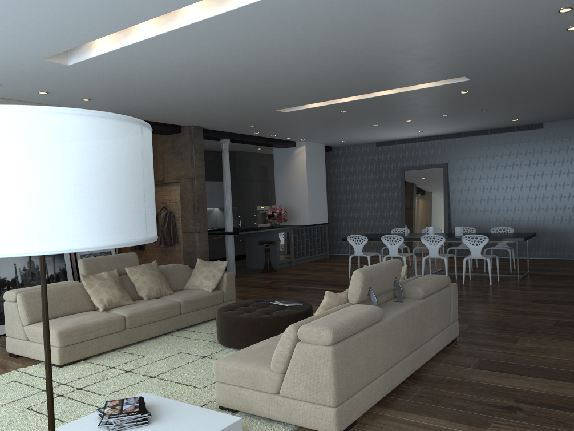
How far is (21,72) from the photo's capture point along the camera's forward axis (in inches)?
212

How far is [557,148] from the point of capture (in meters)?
11.0

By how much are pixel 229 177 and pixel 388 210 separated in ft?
15.3

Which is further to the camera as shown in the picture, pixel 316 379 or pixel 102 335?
pixel 102 335

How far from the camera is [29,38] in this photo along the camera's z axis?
438 centimetres

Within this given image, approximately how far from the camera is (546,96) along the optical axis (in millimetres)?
8140

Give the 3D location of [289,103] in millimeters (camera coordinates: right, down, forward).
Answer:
(39, -1706, 7724)

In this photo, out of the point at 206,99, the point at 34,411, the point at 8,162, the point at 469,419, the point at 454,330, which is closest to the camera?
the point at 8,162

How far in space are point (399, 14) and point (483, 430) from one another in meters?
3.21

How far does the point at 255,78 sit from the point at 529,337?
4169 millimetres

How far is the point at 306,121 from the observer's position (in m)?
9.45

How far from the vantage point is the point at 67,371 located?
183 inches

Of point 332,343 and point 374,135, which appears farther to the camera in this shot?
point 374,135

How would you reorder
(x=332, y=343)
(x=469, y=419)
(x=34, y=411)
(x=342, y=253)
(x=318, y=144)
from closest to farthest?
1. (x=332, y=343)
2. (x=469, y=419)
3. (x=34, y=411)
4. (x=318, y=144)
5. (x=342, y=253)

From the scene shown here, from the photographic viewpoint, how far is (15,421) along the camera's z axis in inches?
140

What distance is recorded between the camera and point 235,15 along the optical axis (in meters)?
4.08

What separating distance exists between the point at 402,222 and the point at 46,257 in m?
8.66

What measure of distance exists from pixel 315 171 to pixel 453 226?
3.64m

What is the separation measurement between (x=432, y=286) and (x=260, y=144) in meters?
7.94

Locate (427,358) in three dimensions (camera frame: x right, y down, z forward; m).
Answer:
(1.20, 1.22, 4.35)

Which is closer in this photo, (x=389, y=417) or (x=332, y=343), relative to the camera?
(x=332, y=343)

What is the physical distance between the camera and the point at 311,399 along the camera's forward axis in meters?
3.14

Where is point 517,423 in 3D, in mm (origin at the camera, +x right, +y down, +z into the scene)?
(1463, 1320, 3217)
